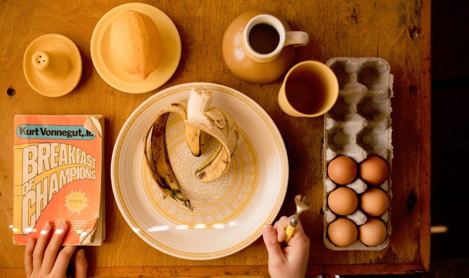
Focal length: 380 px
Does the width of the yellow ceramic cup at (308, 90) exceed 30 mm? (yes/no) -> yes
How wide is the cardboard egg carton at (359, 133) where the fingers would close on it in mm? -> 100 mm
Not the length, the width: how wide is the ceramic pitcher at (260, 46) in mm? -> 119 mm
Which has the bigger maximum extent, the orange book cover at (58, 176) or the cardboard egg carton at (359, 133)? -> the cardboard egg carton
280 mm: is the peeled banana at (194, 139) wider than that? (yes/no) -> no
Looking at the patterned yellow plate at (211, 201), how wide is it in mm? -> 263 mm
